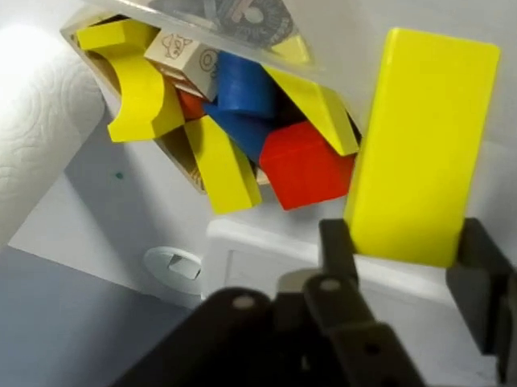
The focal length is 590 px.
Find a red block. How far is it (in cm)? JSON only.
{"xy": [307, 165], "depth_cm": 30.4}
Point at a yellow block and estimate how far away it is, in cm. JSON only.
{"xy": [427, 143], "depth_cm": 15.9}
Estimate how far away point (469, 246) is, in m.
0.150
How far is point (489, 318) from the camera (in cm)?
13.7
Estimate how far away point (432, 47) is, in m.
0.155
